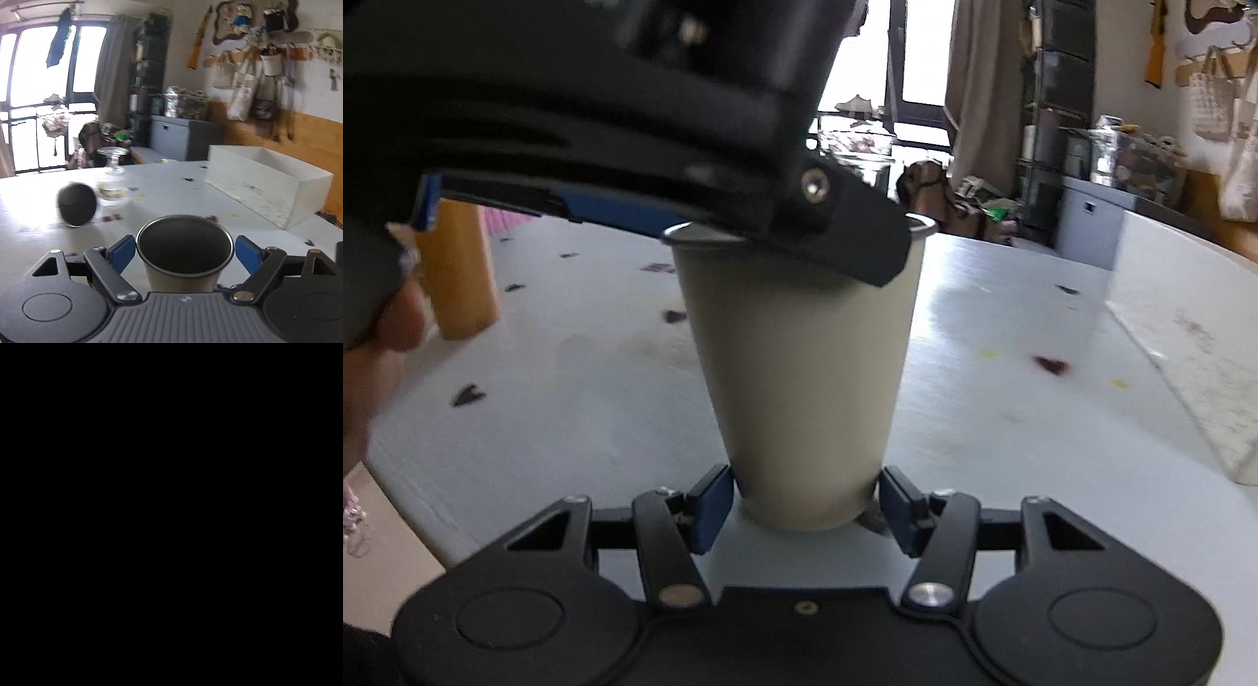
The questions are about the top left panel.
For the log: distance between the cup seen at <184, 253> and the table seen at <22, 211> in inches?

15.8 inches.

Now determine: the cup seen at <184, 253> or the white box seen at <268, 181>, which is farther from the camera?

The white box.

Looking at this photo, is the table seen at <22, 211> or point <150, 162> farther from where the picture was taken?

Point <150, 162>.

Who's farther from the camera here, point <238, 193> or point <128, 120>?

Point <128, 120>.

What distance separates point <103, 84> from the camera in inches?

85.3 inches.

Which of these two is further from the camera: point <300, 137>, point <328, 175>?

Point <300, 137>.

